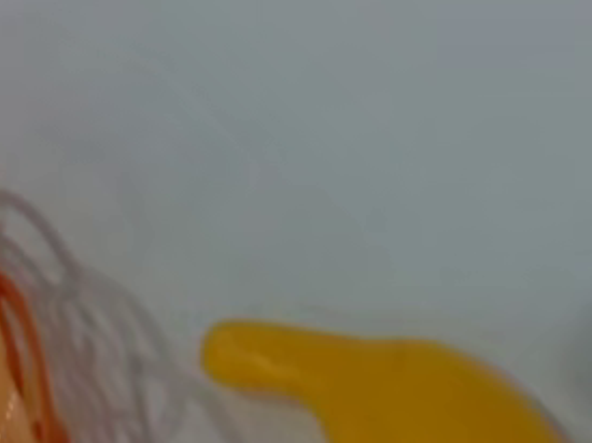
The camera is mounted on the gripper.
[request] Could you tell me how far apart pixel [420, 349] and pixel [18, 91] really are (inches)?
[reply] About 5.0 in
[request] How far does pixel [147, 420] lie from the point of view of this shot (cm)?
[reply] About 26.1 cm
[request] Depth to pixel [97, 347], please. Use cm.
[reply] About 27.1 cm
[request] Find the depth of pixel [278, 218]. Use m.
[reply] About 0.277 m
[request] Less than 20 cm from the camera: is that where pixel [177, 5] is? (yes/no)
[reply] No
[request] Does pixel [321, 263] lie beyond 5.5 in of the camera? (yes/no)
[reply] Yes
